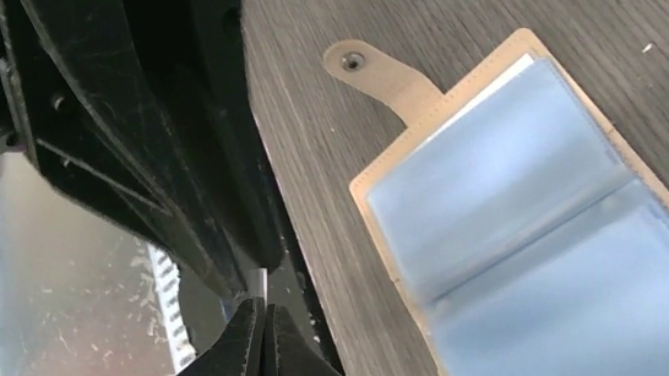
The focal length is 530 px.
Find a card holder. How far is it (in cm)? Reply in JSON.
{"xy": [578, 299], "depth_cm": 18.2}
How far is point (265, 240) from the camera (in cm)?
17.3
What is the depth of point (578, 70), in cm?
19.8
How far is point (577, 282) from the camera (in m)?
0.183
